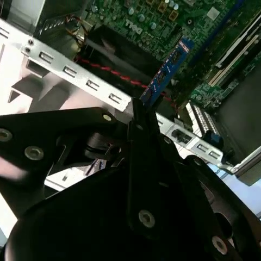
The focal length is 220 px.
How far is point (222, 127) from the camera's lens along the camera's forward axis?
1.066 ft

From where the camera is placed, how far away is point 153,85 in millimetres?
159

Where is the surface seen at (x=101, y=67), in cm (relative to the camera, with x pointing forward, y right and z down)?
(18.4, -2.5, -5.4)

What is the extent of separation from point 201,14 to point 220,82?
0.340 ft

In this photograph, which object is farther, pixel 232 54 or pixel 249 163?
pixel 232 54

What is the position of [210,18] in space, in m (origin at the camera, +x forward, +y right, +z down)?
(0.289, 0.107, -0.151)

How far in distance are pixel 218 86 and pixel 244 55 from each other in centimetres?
5.6

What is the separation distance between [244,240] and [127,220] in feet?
0.187

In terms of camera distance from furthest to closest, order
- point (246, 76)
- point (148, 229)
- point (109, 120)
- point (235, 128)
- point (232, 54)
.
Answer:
1. point (246, 76)
2. point (235, 128)
3. point (232, 54)
4. point (109, 120)
5. point (148, 229)

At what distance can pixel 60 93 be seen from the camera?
0.361m

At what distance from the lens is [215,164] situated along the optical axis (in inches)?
8.70

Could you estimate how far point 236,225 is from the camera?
0.097 meters

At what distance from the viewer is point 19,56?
13.54 inches

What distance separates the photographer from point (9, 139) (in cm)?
7.4

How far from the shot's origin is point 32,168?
69mm

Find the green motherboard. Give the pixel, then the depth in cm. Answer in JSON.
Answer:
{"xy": [169, 16], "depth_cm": 28.4}

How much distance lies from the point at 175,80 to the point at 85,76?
0.192 m

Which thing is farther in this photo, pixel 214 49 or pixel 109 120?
pixel 214 49

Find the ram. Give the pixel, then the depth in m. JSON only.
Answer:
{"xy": [169, 71], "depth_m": 0.150}
